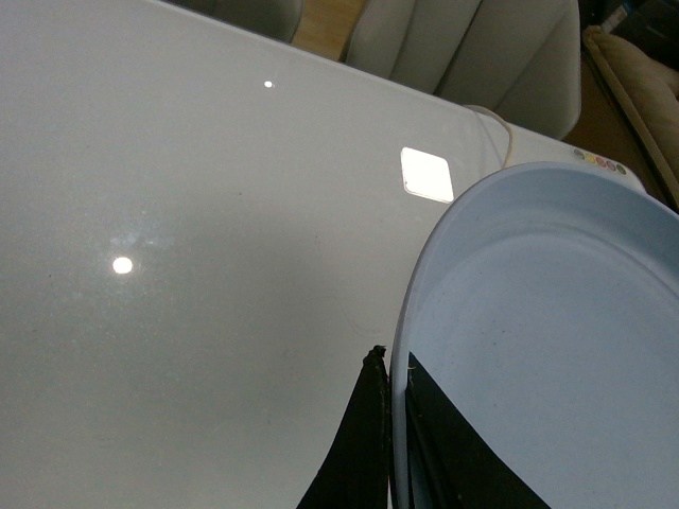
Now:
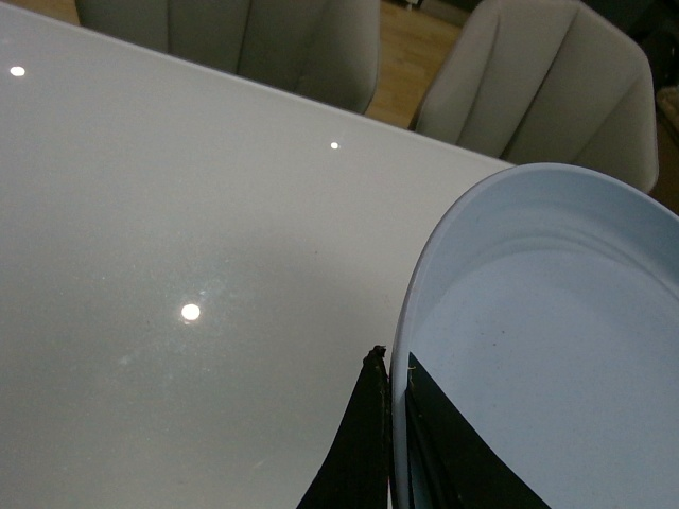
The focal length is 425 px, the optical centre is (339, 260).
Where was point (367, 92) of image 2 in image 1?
[293, 19]
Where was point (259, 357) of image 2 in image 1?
[196, 307]
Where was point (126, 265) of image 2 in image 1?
[33, 217]
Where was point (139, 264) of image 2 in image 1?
[49, 215]
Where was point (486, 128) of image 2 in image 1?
[419, 62]
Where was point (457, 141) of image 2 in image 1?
[390, 75]
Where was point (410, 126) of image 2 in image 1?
[340, 58]
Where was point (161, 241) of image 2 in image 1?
[73, 188]
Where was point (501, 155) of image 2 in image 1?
[435, 90]
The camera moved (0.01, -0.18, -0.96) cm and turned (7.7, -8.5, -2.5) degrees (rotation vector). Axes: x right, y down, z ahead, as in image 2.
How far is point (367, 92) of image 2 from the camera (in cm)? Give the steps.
In image 1: (293, 19)
Lens distortion: small
With the camera's turn undone = (293, 19) rotated by (-7.7, 8.5, 2.5) degrees = (366, 90)
Disparity in y = 90 - 92 = -2 px, too small to triangulate
Depth ≈ 66.8 cm
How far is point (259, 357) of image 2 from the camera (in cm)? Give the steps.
In image 1: (196, 307)
Lens distortion: small
With the camera's turn undone = (196, 307) rotated by (-7.7, 8.5, 2.5) degrees = (258, 358)
Disparity in x = 258 - 259 = -1 px, too small to triangulate
Depth ≈ 36.7 cm
